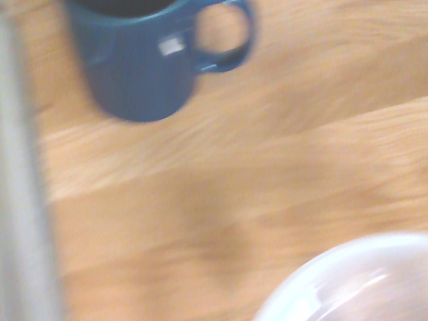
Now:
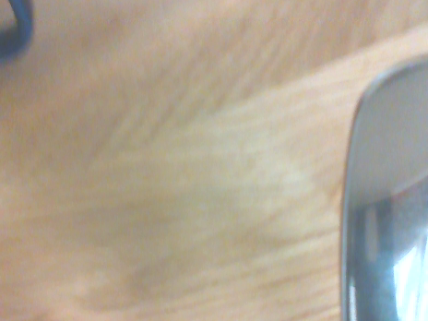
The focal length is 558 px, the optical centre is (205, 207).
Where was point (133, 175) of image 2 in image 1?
[292, 150]
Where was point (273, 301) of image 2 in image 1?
[380, 235]
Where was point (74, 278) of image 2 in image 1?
[252, 206]
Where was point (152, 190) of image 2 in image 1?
[305, 160]
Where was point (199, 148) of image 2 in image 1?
[337, 138]
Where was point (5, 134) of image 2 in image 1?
[213, 117]
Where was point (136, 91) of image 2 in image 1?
[298, 100]
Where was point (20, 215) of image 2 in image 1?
[221, 166]
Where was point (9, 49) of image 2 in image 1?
[226, 65]
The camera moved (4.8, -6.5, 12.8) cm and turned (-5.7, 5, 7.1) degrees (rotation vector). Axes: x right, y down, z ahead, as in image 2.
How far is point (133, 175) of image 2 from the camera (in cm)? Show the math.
Match in image 1: (292, 150)
Lens distortion: small
Without the rotation = (292, 150) rotated by (5.7, -5, -7.1) degrees = (233, 87)
Parallax in x = 233 - 133 = 100 px
Pixels from centre = 233 - 205 = 28 px
Depth = (focal length * move right - pixels from centre * move ahead) / parallax = (558 * 4.8 - 28 * 12.8) / 100 = (2678.4 - 358.4) / 100 = 2320 / 100 = 23.2 cm
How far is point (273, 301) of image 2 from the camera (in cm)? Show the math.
Match in image 1: (380, 235)
Lens distortion: small
Without the rotation = (380, 235) rotated by (5.7, -5, -7.1) degrees = (327, 161)
Parallax in y = 161 - 301 = -140 px
Pixels from centre = 161 - 207 = -46 px
Depth = (focal length * move down - pixels from centre * move ahead) / parallax = (558 * (-6.5) - (-46) * 12.8) / (-140) = (-3627 - (-588.8)) / (-140) = -3038.2 / (-140) = 21.7 cm
